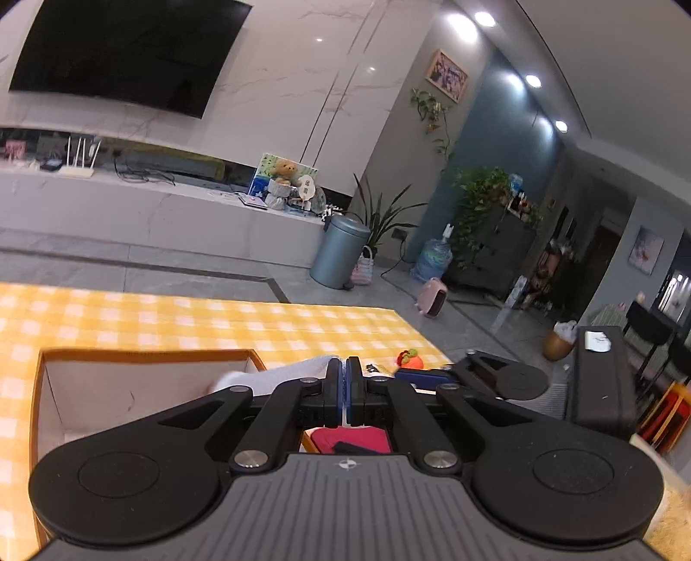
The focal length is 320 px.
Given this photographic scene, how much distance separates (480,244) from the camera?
283.1 centimetres

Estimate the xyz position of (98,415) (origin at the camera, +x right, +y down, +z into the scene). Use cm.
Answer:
(-23.4, 11.9, 21.9)

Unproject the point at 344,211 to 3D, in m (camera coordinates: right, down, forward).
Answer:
(-0.019, -0.550, 2.245)

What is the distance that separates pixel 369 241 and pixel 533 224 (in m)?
2.306

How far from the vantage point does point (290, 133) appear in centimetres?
177.2

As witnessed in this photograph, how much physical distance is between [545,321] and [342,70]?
3.933 meters

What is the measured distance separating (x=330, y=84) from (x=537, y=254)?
415.9cm

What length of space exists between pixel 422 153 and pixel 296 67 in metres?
1.228

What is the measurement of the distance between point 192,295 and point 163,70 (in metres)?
1.137

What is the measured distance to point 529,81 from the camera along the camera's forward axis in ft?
8.034

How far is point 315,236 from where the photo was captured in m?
1.950

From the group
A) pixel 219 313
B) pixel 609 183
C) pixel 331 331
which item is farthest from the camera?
pixel 609 183

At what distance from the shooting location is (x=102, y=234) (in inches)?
49.08

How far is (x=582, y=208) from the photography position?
180.01 inches

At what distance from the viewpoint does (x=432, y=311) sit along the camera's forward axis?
2101 millimetres

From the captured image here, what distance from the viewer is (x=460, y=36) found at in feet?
6.201

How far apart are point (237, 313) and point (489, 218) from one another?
2.754 meters

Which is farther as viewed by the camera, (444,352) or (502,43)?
(502,43)

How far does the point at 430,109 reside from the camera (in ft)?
7.097

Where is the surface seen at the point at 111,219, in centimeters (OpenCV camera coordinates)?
(-115.0, -34.0, 124.4)

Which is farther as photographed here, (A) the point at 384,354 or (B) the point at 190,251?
(B) the point at 190,251

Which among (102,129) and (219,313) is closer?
(219,313)

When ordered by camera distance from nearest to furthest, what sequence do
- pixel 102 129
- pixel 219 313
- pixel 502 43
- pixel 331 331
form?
pixel 219 313 → pixel 331 331 → pixel 102 129 → pixel 502 43
